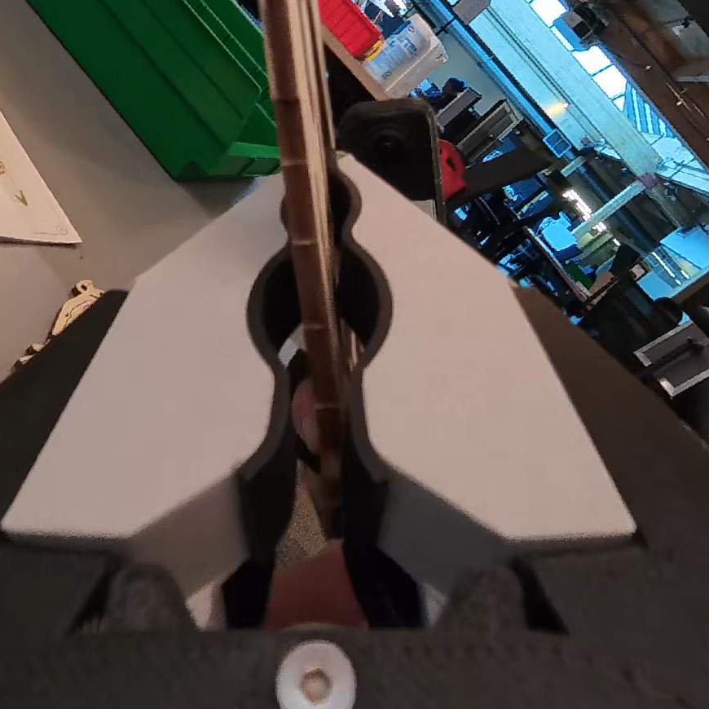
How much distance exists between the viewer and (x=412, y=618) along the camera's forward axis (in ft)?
0.75

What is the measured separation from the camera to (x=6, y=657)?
5.8 cm

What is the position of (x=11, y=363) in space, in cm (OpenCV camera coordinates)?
(-13.7, 0.1, 25.9)

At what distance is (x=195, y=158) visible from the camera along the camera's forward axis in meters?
0.48

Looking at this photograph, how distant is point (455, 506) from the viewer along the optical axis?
0.07 meters

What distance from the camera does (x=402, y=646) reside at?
0.06m

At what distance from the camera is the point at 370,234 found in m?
0.10

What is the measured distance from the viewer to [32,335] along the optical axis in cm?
27.6

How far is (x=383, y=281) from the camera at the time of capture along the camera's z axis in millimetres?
96

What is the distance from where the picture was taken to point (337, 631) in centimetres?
5.8
